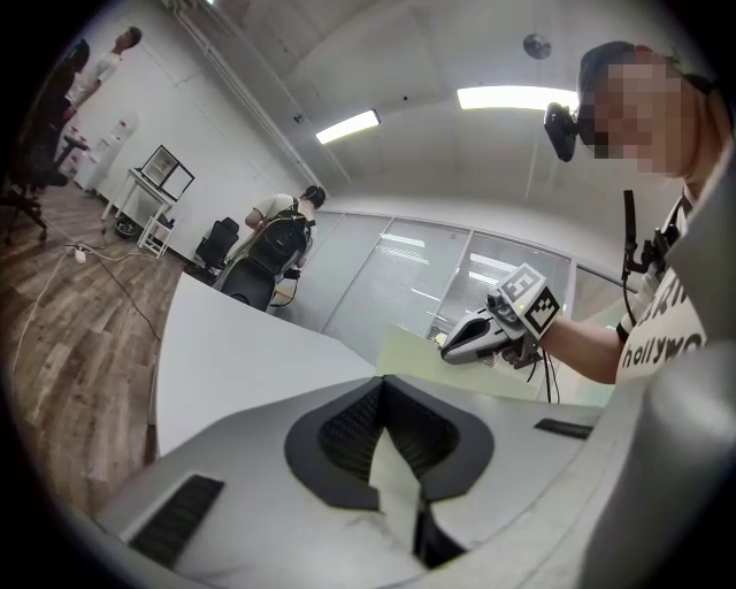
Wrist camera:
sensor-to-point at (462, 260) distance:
1.67 meters
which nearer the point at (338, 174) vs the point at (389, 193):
the point at (389, 193)
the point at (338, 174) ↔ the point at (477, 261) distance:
3.60 meters
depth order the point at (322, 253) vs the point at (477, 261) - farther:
the point at (322, 253)
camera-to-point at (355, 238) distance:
2.50 meters
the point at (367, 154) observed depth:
2.91 meters
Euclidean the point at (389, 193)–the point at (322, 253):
1.50 meters
